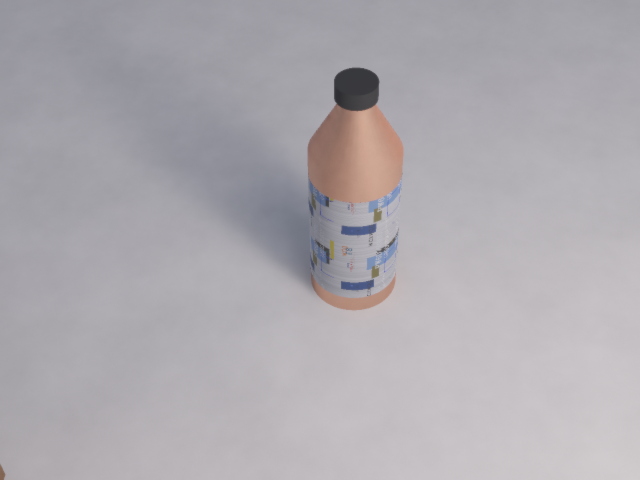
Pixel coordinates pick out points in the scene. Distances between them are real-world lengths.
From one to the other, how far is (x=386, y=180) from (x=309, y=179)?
0.058 m

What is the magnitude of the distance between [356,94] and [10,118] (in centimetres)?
43.2

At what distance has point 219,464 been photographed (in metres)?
0.691

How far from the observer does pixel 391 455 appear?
0.694m

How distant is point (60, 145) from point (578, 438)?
20.57 inches

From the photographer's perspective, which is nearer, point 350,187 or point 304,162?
point 350,187

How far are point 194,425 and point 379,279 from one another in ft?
0.578

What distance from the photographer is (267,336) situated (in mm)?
767

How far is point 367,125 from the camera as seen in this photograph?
673 millimetres

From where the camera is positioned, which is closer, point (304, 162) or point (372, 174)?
point (372, 174)

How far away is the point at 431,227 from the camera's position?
2.767ft

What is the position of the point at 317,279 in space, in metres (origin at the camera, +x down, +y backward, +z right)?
(0.031, -0.780, -0.002)

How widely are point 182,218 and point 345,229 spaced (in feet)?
0.630

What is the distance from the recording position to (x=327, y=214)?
2.347 feet

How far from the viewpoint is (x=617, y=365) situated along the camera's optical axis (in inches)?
29.28

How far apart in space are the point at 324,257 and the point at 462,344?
0.123m

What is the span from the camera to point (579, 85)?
0.971m

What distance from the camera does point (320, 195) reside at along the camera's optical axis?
70.8 cm

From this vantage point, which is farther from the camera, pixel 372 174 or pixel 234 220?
pixel 234 220

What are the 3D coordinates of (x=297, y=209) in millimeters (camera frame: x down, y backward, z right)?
(-26, -860, -19)

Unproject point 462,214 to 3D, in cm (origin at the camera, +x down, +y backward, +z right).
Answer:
(-2.2, -85.3, 12.1)
